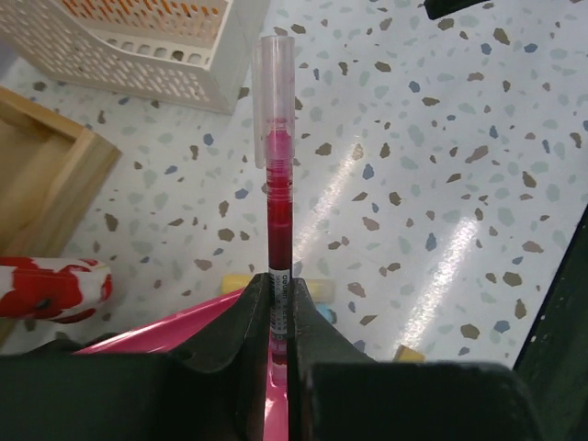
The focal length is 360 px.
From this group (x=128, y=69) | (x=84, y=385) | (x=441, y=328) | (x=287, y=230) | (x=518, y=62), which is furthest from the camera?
(x=518, y=62)

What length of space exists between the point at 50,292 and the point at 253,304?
21.1cm

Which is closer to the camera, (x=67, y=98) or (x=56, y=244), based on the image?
(x=56, y=244)

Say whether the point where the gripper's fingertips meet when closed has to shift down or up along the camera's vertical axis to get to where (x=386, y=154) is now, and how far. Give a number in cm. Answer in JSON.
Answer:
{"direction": "up", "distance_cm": 10.3}

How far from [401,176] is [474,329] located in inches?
6.94

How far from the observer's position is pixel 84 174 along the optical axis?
1.285 ft

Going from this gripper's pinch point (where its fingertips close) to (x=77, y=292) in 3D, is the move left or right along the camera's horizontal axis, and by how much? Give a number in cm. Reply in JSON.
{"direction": "left", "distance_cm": 15.8}

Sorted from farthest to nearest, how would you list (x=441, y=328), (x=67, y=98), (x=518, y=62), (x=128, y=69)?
(x=67, y=98)
(x=518, y=62)
(x=128, y=69)
(x=441, y=328)

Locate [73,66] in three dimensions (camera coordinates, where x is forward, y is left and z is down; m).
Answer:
(0.418, 0.267, -0.185)

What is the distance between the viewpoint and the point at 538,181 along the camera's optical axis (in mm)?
387

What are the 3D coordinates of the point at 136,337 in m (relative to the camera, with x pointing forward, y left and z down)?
(0.238, 0.109, 0.076)

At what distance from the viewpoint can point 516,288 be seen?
0.36 m

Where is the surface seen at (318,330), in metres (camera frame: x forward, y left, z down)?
(0.088, -0.005, 0.026)

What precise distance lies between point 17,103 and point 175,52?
18.7 centimetres

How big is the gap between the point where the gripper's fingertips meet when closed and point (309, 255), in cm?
24.2

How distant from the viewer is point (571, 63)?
1.361ft

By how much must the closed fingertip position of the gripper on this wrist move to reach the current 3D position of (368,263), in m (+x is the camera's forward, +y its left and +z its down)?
(0.234, -0.082, 0.018)

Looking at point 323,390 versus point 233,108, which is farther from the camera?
point 233,108

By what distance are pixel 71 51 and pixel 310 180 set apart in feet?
0.97

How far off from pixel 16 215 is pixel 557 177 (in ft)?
2.02

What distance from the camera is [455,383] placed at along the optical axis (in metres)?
0.03

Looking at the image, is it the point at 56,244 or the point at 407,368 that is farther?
the point at 56,244

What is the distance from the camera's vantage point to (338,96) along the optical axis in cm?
42.8

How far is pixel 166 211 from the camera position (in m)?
0.41

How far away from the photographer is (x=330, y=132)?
419 millimetres

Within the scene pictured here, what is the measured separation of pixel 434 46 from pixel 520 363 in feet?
1.21

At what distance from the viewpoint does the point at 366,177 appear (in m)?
0.40
